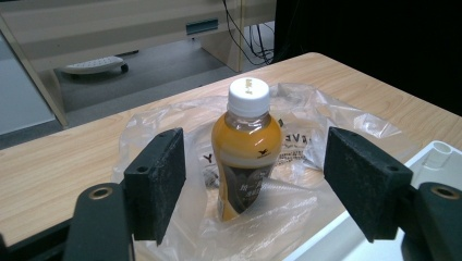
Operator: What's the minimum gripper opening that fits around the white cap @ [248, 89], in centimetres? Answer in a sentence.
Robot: The true width of the white cap @ [248, 89] is 2.7cm.
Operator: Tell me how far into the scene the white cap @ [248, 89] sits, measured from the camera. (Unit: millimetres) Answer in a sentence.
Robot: The depth of the white cap @ [248, 89] is 167mm.
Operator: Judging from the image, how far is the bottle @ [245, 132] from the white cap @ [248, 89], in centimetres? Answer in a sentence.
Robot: The segment joining the bottle @ [245, 132] and the white cap @ [248, 89] has a length of 3.1cm.
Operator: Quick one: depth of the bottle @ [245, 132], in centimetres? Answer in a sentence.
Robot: The camera sees the bottle @ [245, 132] at a depth of 17.5cm.
